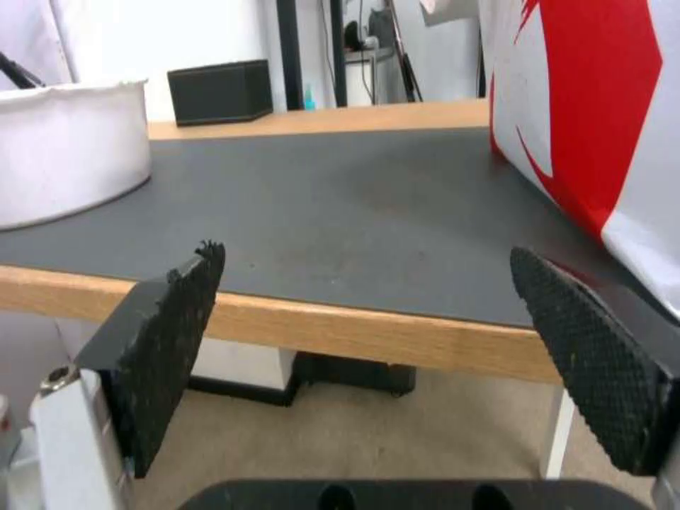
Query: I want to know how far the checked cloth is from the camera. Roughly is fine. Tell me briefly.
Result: I don't see any checked cloth in this image.
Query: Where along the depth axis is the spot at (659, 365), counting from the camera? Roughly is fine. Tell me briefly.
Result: I'd estimate 7 centimeters.
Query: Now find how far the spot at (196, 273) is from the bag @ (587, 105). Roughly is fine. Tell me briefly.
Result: Somewhere around 20 centimeters.
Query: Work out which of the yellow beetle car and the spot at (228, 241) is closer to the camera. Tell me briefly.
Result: I'd need a view that shows the yellow beetle car, and this one doesn't.
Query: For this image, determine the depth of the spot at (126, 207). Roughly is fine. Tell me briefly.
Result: Roughly 39 centimeters from the viewpoint.
